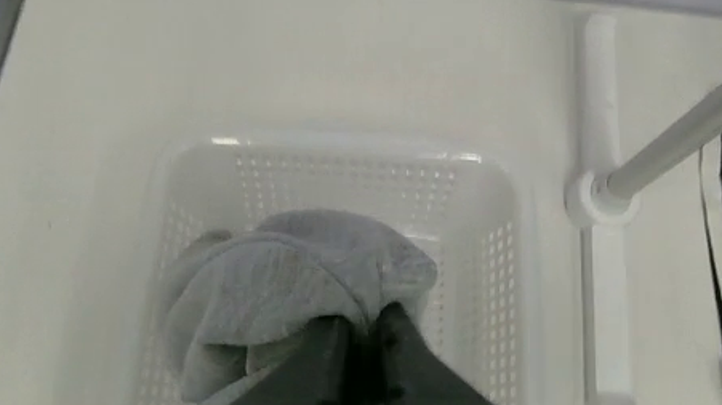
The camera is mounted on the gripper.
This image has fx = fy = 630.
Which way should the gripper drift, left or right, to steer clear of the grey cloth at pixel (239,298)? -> right
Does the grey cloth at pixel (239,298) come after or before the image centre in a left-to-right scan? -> before
